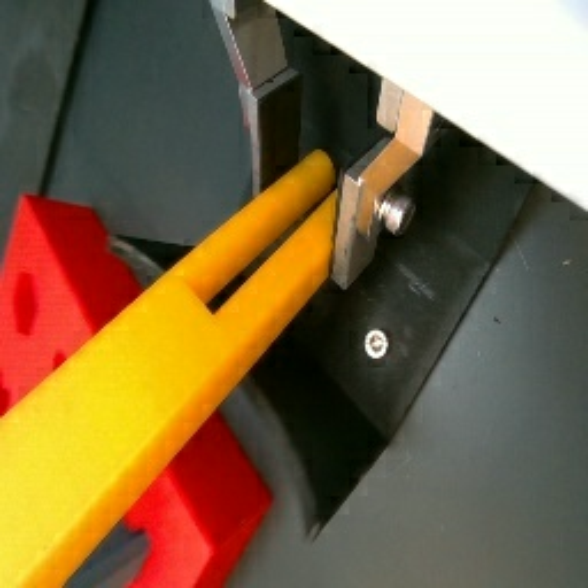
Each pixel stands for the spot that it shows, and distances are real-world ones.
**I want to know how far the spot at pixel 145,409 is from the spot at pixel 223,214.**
That's roughly 133 mm.

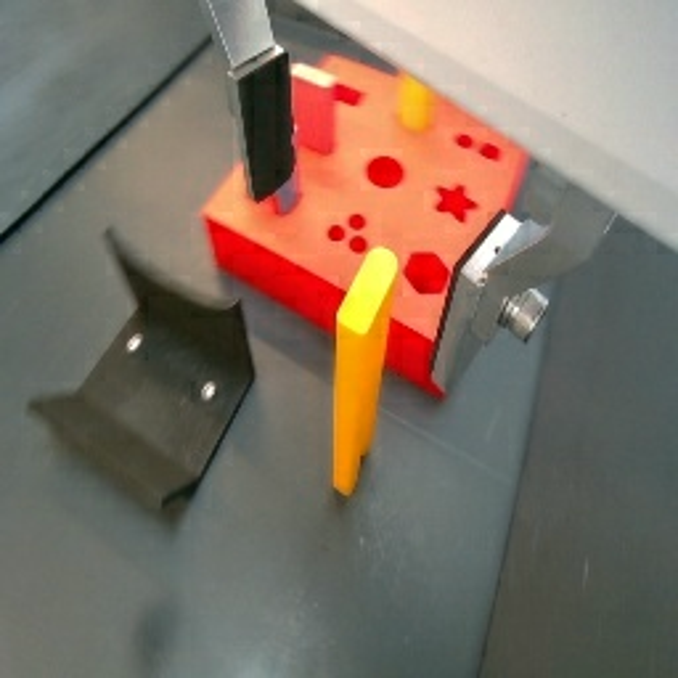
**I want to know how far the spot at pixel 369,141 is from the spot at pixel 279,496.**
That's roughly 258 mm.

